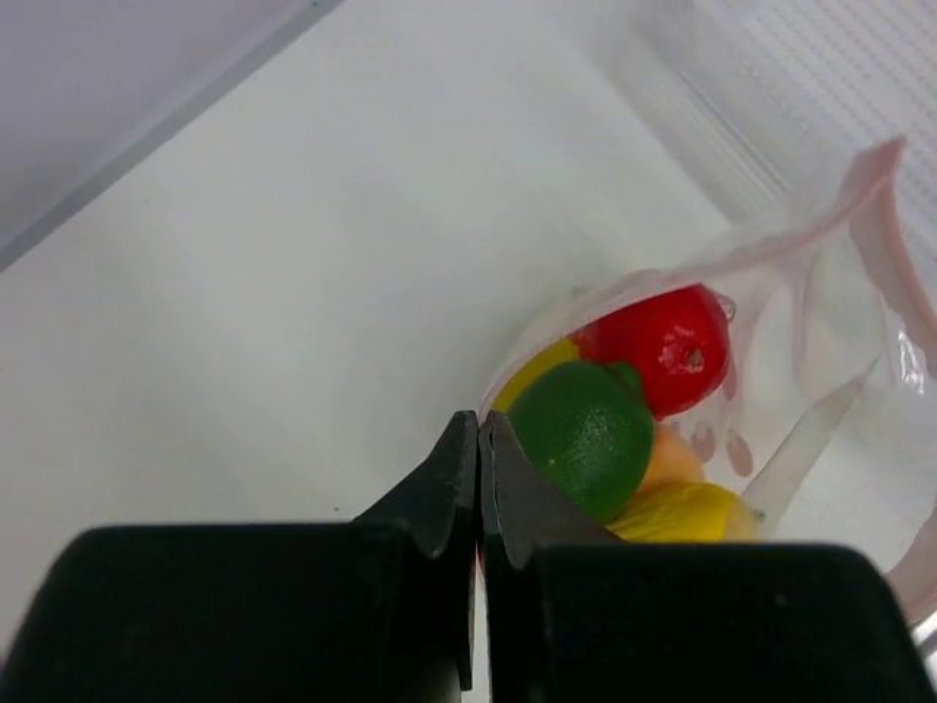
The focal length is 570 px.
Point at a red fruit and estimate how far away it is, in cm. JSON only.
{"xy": [671, 336], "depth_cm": 26.7}
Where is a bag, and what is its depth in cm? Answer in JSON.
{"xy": [817, 425], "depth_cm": 44.6}
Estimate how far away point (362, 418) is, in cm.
47.9
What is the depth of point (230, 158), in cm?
52.5
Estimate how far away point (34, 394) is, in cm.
50.9
